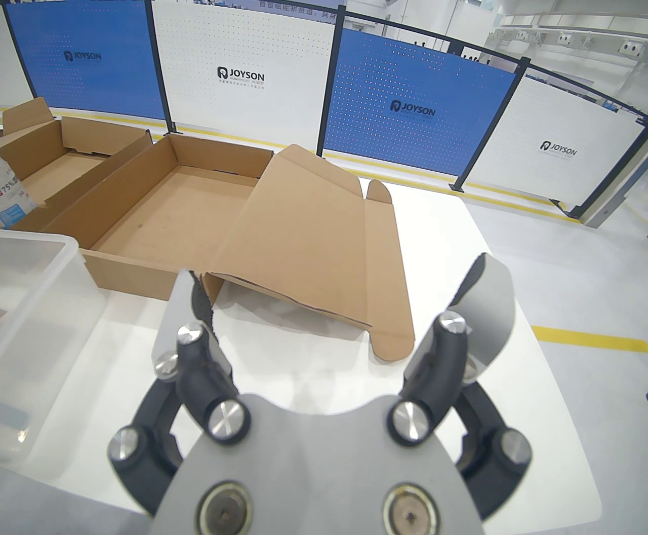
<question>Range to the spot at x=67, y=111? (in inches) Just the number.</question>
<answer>89.9</answer>
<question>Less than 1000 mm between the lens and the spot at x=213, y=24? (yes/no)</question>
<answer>No</answer>
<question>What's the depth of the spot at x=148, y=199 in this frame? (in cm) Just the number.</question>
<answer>41.5</answer>
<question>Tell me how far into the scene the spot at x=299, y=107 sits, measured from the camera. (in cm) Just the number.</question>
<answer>215.8</answer>
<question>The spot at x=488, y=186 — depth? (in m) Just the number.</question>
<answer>2.573</answer>
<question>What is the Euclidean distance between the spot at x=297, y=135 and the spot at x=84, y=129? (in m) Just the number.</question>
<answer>2.120</answer>
